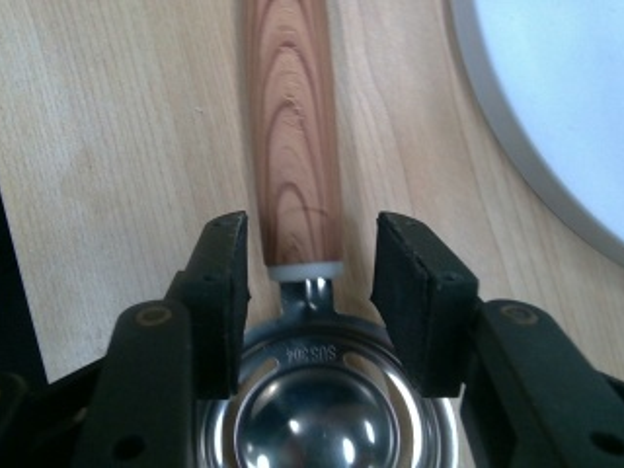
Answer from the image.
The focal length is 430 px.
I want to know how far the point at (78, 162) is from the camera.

0.121 m.

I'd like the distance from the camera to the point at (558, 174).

0.116 m.

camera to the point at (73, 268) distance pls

0.121 m.

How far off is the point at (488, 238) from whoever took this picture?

0.127 m.

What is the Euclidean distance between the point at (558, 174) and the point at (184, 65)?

0.108 m.

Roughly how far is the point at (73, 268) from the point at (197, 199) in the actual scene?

0.042 m.

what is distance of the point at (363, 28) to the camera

0.123 m.

